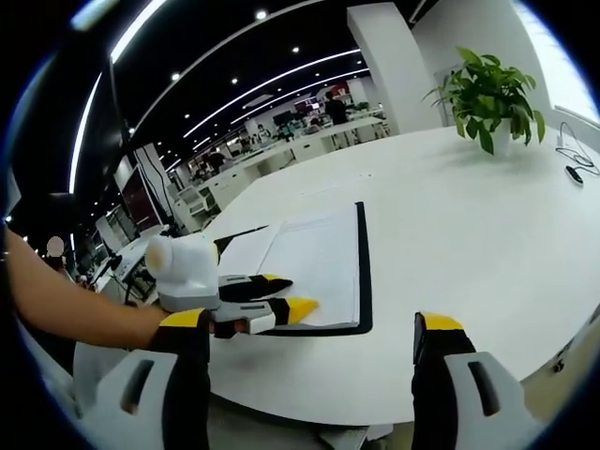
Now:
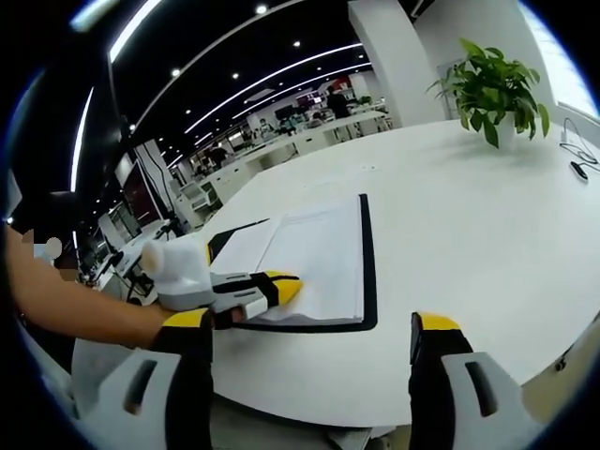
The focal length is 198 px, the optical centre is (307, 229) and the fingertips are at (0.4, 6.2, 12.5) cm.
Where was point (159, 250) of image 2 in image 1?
[167, 247]
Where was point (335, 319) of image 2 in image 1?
[333, 323]
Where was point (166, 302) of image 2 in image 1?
[168, 303]
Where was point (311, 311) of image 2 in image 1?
[310, 316]
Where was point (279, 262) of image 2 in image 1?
[279, 269]
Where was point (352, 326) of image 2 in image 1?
[348, 330]
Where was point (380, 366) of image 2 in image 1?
[377, 369]
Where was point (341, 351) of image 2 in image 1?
[339, 353]
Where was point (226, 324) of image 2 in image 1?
[227, 328]
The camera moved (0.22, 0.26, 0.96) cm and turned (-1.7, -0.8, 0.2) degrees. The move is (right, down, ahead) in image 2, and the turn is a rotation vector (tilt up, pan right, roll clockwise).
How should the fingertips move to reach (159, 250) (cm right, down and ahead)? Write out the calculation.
In image 1: (167, 247)
Lens distortion: too large to triangulate
Estimated depth ≈ 14.5 cm
Right of the camera ≈ -13.6 cm
Down from the camera ≈ 2.0 cm
Offset = (right, down, depth) − fingertips = (-13.6, 2.0, 14.5) − (0.4, 6.2, 12.5) = (-14.0, -4.2, 2.0) cm
Between the fingers? no
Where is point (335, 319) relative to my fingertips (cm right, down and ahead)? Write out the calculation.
In image 1: (333, 323)
Lens distortion: small
Without the rotation = (333, 323) rotated by (1.7, 0.8, -0.2) degrees = (336, 316)
Shift in y = 316 − 319 = -3 px, too small to triangulate
Estimated depth ≈ 20.5 cm
Right of the camera ≈ 3.1 cm
Down from the camera ≈ 10.0 cm
Offset = (right, down, depth) − fingertips = (3.1, 10.0, 20.5) − (0.4, 6.2, 12.5) = (2.7, 3.8, 8.0) cm
Between the fingers? no
